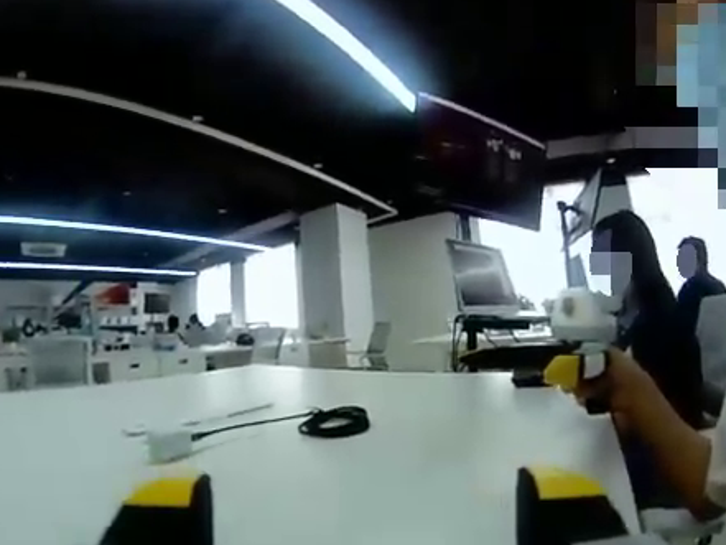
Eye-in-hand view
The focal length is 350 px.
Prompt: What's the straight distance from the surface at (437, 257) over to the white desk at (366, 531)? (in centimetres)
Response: 519.1

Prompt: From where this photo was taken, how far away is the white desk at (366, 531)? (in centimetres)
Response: 19.3

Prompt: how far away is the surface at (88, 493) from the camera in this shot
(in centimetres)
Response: 19.6

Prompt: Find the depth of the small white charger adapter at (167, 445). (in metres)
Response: 0.312

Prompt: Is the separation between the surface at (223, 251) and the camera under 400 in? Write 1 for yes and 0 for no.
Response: 1

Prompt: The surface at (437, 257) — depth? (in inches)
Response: 206.4

